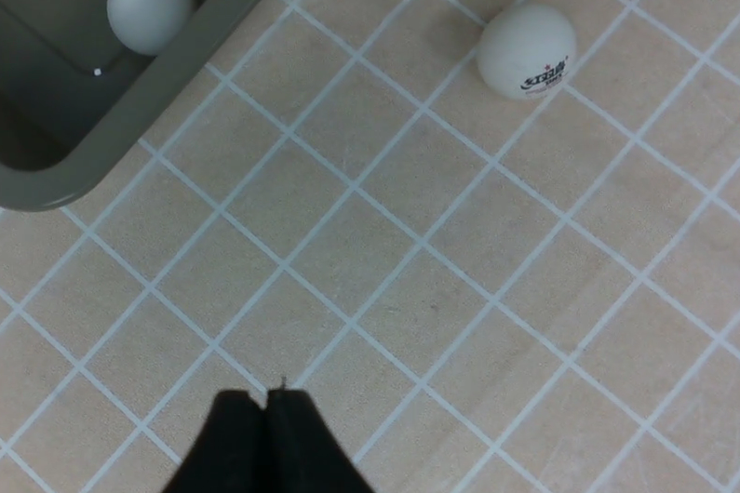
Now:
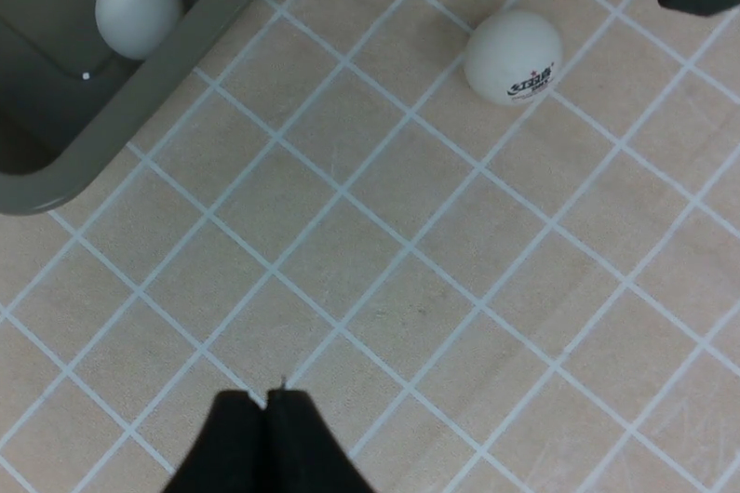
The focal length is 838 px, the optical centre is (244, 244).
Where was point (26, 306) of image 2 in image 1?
[38, 302]
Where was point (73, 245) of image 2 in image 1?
[84, 241]
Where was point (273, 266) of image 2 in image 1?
[284, 262]
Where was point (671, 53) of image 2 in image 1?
[687, 46]
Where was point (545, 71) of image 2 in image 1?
[559, 65]
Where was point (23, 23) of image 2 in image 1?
[35, 19]
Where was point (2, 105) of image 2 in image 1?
[14, 101]
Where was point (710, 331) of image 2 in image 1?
[726, 327]
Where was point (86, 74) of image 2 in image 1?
[97, 70]
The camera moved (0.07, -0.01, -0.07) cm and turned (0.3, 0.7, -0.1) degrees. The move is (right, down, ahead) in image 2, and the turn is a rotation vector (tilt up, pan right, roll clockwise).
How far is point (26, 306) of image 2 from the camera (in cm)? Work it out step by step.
In image 1: (38, 302)
Lens distortion: small
Corrected for the turn = (38, 302) rotated by (-0.3, -0.7, 0.1) degrees = (27, 306)
Shift in x = 27 - 26 = 1 px, too small to triangulate
Depth ~ 38.5 cm
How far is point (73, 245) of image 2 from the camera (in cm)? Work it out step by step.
In image 1: (84, 241)
Lens distortion: small
Corrected for the turn = (84, 241) rotated by (-0.3, -0.7, 0.1) degrees = (73, 245)
Shift in x = 73 - 73 = 0 px, too small to triangulate
Depth ~ 38.8 cm
